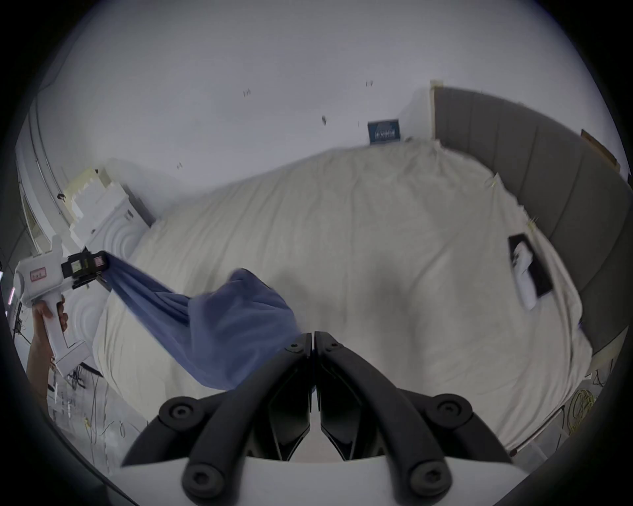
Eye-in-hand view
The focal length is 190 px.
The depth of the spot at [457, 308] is 263 mm.
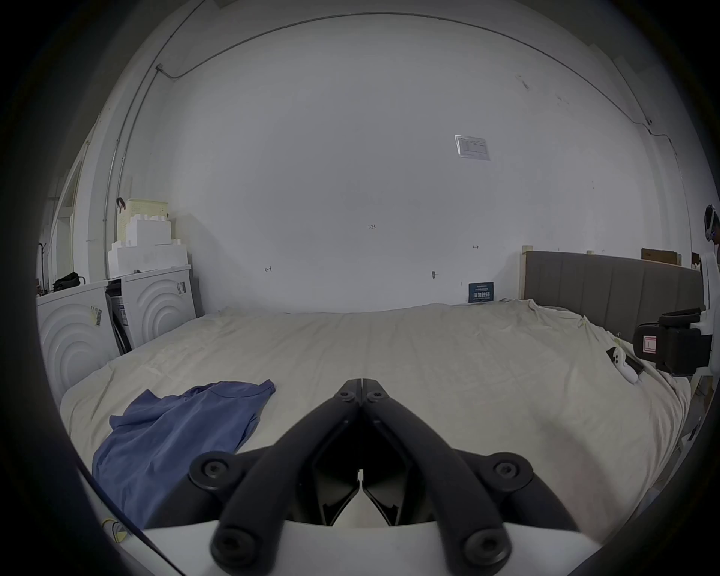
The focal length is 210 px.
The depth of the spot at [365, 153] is 1075 mm.
